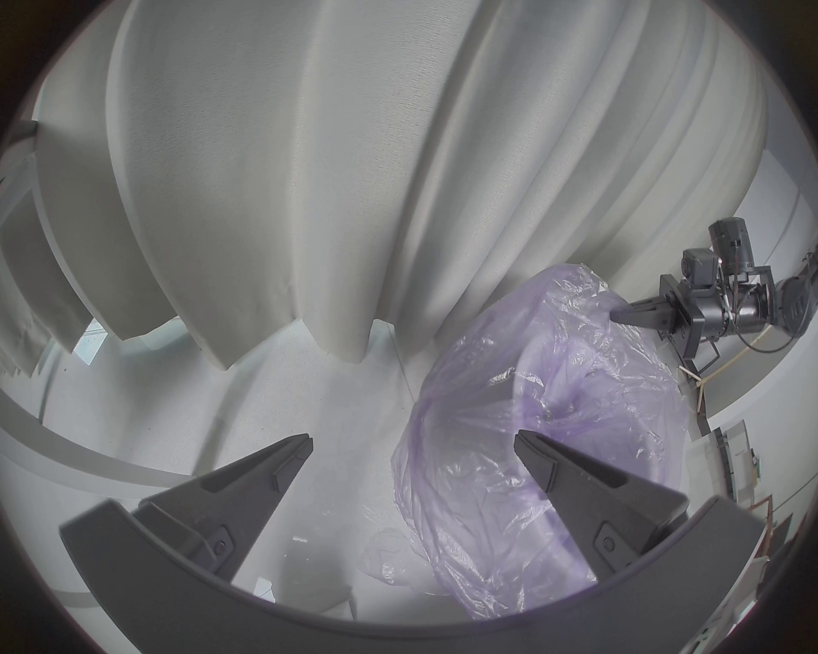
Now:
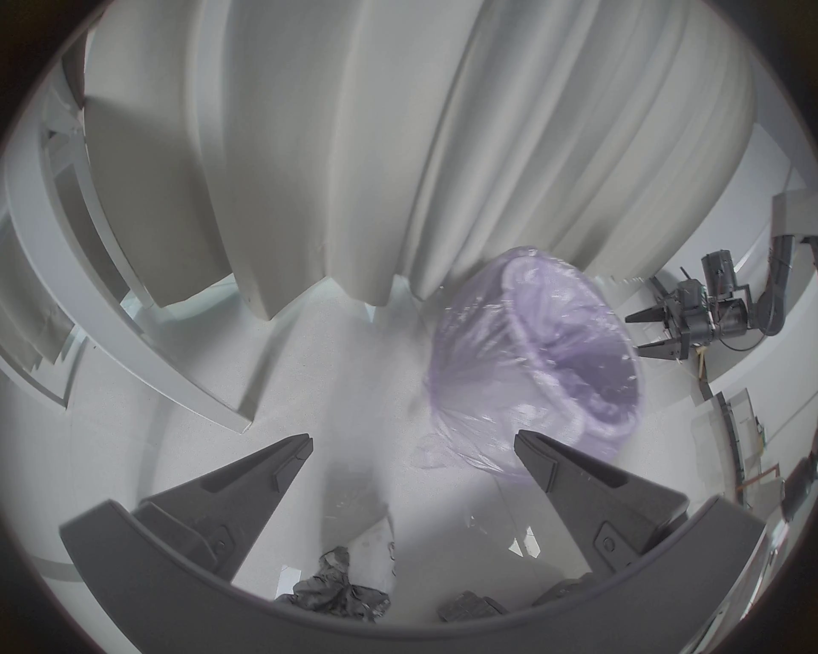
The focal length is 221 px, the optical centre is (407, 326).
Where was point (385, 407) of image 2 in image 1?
[354, 484]
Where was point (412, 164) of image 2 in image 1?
[391, 196]
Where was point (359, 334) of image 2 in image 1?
[330, 391]
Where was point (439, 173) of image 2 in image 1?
[436, 202]
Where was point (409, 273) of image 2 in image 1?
[395, 319]
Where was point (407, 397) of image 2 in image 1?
[381, 472]
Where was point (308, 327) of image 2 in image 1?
[272, 380]
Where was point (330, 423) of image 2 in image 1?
[290, 498]
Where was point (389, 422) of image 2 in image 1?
[357, 502]
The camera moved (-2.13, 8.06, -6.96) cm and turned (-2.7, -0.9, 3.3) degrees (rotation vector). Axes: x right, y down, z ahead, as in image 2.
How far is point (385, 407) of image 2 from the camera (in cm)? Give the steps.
Match in image 1: (354, 484)
Lens distortion: too large to triangulate
Depth by eye ≈ 34.4 cm
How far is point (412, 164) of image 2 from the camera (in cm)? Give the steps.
Match in image 1: (391, 196)
Lens distortion: too large to triangulate
Depth by eye ≈ 22.0 cm
